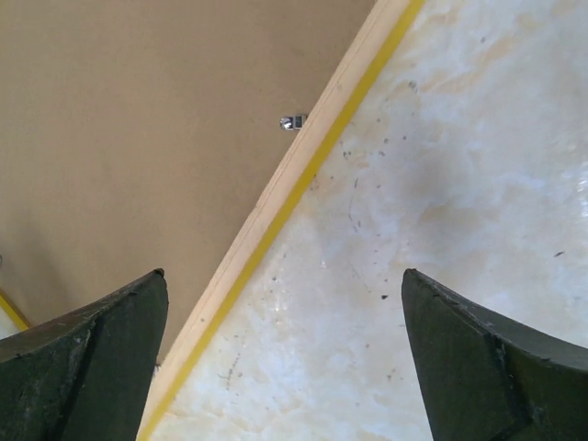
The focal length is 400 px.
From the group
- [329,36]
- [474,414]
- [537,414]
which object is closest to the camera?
[537,414]

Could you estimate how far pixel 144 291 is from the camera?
4.81 inches

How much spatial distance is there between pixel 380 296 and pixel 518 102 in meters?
0.125

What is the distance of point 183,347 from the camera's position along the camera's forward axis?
30.0 centimetres

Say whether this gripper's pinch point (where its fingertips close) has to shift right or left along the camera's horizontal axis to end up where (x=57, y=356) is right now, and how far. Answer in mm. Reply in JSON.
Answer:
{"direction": "left", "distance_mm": 43}

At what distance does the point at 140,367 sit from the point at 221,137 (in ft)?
0.587

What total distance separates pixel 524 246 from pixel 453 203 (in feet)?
0.133

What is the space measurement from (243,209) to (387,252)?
0.098 m

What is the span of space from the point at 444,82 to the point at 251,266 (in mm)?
161

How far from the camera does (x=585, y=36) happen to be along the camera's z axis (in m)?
0.181

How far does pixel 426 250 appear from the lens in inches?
8.65

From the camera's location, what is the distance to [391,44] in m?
0.216

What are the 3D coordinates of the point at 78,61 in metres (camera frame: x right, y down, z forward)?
(-0.172, -0.127, 0.315)

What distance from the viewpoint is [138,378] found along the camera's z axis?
0.383 feet

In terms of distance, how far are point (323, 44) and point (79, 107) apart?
0.211 m

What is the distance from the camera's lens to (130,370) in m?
0.112

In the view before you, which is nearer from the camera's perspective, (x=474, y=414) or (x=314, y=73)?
(x=474, y=414)

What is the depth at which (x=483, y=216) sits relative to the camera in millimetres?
206

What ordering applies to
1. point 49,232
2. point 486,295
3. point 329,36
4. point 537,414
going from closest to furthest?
1. point 537,414
2. point 486,295
3. point 329,36
4. point 49,232

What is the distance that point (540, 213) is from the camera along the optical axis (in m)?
0.195

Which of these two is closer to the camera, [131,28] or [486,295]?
[486,295]

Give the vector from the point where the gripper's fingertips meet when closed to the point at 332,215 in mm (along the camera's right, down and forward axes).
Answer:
(27, -24, 92)

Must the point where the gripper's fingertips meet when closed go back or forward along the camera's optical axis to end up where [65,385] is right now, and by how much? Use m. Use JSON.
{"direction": "back", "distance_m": 0.069}

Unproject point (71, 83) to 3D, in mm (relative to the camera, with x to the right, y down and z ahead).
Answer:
(-181, -112, 321)

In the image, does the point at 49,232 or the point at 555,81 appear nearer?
the point at 555,81

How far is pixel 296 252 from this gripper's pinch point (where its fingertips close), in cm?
10.5

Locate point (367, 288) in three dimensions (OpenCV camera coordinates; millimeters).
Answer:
(44, 40, 236)
